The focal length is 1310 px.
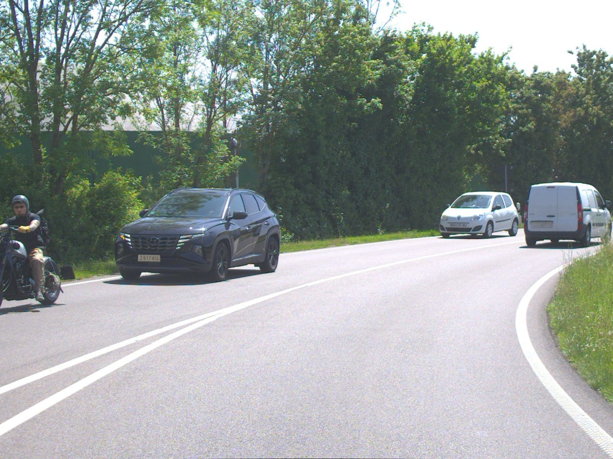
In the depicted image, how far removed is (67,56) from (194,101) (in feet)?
25.0

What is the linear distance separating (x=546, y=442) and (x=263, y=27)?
31815 mm

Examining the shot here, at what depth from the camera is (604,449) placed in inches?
315

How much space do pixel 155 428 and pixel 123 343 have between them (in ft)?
15.2

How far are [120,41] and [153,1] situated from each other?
129 centimetres

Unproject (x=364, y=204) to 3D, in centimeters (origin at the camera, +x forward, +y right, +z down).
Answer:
(4283, 191, -81)

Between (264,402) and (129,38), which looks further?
(129,38)

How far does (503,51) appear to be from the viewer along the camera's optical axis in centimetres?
5004

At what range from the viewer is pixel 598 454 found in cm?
788

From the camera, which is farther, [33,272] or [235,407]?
[33,272]

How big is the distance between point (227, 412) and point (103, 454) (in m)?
1.74

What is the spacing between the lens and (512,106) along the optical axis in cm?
5179

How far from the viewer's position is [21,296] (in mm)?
17349

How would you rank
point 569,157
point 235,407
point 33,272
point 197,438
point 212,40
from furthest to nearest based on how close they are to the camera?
point 569,157
point 212,40
point 33,272
point 235,407
point 197,438

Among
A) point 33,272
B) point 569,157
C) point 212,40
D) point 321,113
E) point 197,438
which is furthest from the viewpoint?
point 569,157

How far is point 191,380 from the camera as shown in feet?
35.5

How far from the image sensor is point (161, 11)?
30041mm

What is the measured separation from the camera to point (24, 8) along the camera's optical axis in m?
28.1

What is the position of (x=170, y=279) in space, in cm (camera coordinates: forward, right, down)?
(2256, -234, 86)

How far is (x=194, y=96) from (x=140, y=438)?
91.0ft

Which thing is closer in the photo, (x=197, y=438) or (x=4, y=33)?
(x=197, y=438)

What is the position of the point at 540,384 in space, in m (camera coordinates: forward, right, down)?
(10.65, 1.89, 1.25)

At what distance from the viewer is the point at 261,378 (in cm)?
1093
